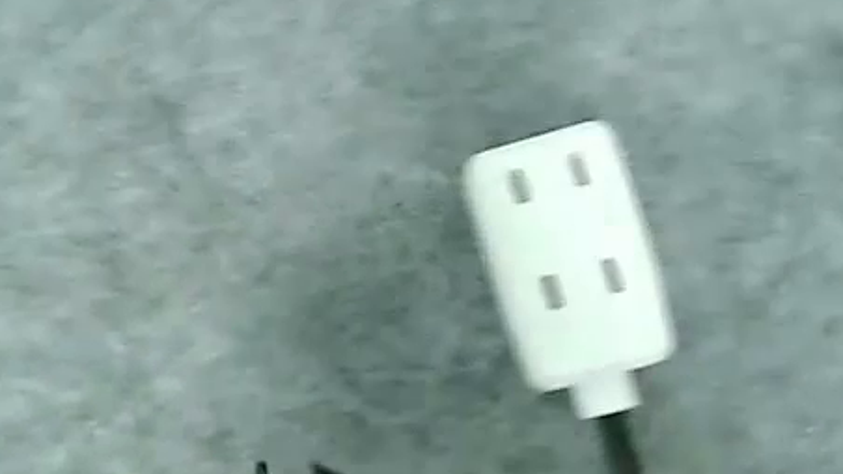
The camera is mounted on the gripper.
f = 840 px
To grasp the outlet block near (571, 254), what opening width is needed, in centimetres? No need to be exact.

about 3 centimetres

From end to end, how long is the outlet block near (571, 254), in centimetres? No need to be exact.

about 4 centimetres

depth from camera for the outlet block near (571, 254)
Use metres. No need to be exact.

about 0.15 metres

